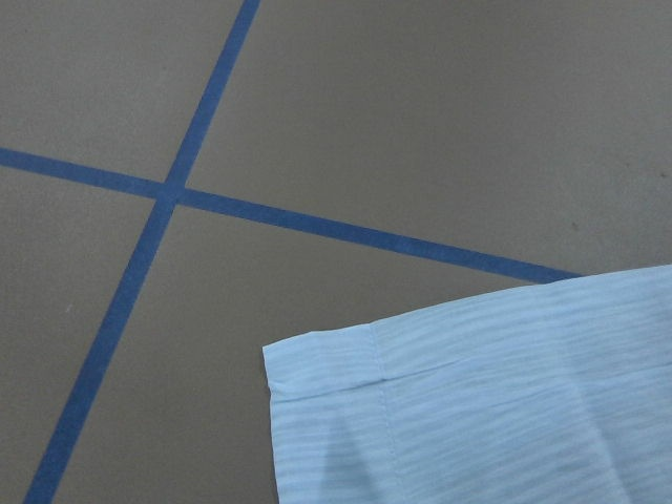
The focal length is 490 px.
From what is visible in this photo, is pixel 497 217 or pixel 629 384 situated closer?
pixel 629 384

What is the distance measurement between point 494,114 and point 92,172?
0.219m

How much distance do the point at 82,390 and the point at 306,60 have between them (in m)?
0.210

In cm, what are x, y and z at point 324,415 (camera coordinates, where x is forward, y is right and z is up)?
(20.0, -0.5, -6.6)

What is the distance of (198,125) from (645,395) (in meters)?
0.252

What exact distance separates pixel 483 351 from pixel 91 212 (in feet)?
0.637

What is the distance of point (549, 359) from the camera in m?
0.219

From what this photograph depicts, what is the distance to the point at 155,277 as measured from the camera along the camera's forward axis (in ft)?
0.729

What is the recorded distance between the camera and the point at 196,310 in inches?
8.55

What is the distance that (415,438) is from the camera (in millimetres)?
199

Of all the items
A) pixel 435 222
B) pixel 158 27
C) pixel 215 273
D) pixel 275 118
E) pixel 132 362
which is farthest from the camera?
pixel 158 27

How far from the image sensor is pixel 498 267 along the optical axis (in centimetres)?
23.9

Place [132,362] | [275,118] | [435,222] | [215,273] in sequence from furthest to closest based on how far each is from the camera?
[275,118], [435,222], [215,273], [132,362]

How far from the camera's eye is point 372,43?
11.75 inches

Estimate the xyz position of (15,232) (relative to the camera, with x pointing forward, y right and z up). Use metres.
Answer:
(0.226, -0.149, 0.010)

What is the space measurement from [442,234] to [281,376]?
105 millimetres

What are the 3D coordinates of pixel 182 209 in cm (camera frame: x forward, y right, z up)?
(23.8, -7.5, 2.2)

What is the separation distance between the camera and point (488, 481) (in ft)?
0.635

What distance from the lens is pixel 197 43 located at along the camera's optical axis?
28.7cm

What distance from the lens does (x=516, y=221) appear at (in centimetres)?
25.1

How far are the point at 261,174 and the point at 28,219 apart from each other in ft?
0.366

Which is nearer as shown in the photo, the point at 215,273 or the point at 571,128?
the point at 215,273

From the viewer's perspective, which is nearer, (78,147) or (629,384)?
(629,384)
